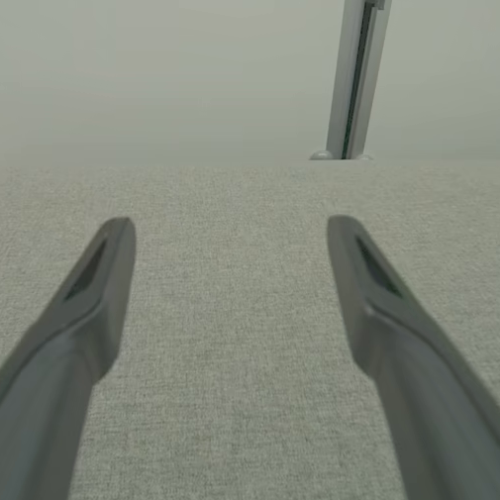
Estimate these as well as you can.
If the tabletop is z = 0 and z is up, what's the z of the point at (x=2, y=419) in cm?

Its height is 14.3cm.

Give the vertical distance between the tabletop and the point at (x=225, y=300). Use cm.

It's 0.0cm up.

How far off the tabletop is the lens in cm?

The camera is at 19.6cm.

